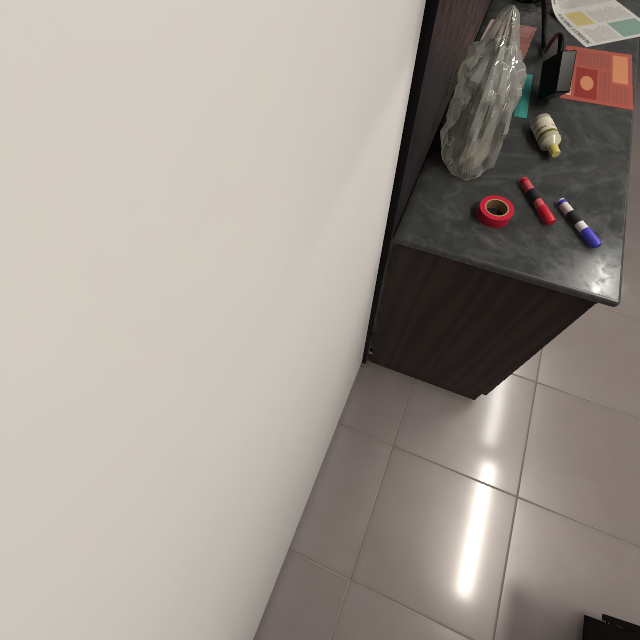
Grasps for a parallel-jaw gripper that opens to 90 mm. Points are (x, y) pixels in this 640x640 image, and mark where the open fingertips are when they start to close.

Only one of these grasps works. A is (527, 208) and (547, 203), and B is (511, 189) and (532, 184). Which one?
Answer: A

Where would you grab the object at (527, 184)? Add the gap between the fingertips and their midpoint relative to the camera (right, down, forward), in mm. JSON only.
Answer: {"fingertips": [[524, 207], [547, 201]], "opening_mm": 60, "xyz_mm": [510, -273, 909]}

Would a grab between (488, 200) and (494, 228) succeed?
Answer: Yes

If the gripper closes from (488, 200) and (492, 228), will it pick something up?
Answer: Yes

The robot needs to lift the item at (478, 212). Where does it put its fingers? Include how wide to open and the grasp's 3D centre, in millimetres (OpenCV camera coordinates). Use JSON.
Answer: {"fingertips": [[475, 206], [513, 221]], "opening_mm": 90, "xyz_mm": [405, -246, 897]}

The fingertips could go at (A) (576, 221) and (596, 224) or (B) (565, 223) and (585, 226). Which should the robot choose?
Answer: B

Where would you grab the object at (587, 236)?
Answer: [[564, 227], [582, 216]]

